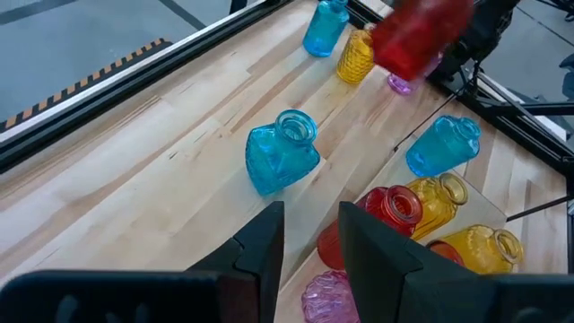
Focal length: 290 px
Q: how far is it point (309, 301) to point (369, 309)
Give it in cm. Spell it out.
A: Twenty-two centimetres.
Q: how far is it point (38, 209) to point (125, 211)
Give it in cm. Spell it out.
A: Eight centimetres.
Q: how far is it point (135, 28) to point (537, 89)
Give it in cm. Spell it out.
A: Three hundred nineteen centimetres.
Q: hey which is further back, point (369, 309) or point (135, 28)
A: Point (135, 28).
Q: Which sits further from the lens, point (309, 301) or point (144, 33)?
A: Point (144, 33).
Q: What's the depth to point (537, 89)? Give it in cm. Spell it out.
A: Two hundred fifty-three centimetres.
